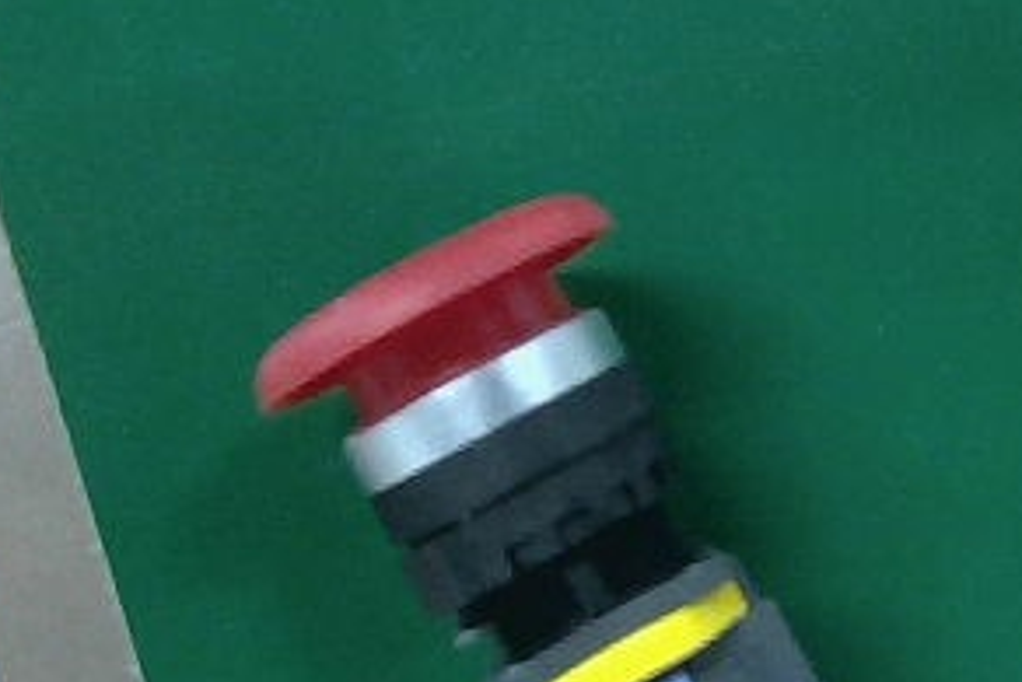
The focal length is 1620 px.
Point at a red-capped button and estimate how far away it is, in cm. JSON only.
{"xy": [460, 302], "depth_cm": 15.2}
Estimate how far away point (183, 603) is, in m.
0.171
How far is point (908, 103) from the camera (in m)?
0.177
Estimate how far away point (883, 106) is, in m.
0.177
